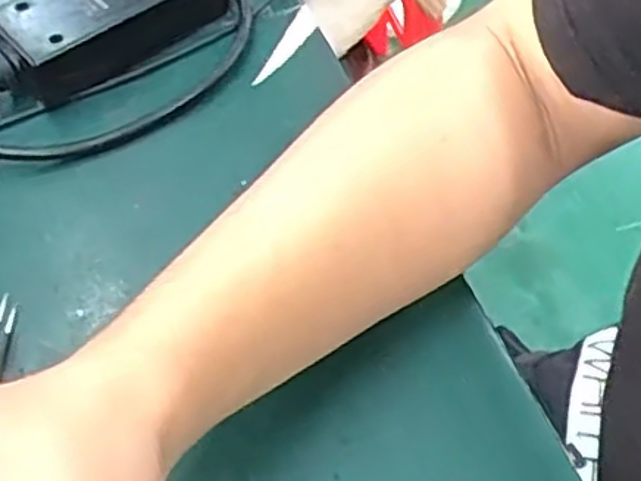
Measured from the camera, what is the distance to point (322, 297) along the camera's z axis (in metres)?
0.28

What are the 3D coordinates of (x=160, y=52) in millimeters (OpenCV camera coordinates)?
(-83, -98, 423)

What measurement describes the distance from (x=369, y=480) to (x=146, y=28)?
0.25m

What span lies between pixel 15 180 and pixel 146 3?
0.11 meters

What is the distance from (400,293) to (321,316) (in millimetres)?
42

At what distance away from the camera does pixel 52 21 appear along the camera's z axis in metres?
0.40

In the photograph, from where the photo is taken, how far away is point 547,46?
1.040ft

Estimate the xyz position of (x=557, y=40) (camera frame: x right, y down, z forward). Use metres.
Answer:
(0.090, -0.076, 0.312)

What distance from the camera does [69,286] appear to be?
0.35 meters

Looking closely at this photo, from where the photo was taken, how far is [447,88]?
12.81 inches

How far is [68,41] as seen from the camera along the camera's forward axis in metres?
0.39

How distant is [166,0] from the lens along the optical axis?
1.354 ft

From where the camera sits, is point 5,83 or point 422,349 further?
point 5,83

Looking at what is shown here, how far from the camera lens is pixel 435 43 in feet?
1.16

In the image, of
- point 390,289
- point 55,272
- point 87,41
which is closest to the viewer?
point 390,289

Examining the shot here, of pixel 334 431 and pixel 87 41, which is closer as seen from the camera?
pixel 334 431

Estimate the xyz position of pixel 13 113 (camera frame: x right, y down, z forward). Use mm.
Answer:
(-152, -63, 402)

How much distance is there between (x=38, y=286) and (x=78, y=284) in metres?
0.02

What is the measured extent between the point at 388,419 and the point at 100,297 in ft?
0.43

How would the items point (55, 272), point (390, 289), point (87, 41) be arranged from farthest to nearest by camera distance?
point (87, 41) → point (55, 272) → point (390, 289)

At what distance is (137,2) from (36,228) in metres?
0.12

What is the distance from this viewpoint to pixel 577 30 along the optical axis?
303mm
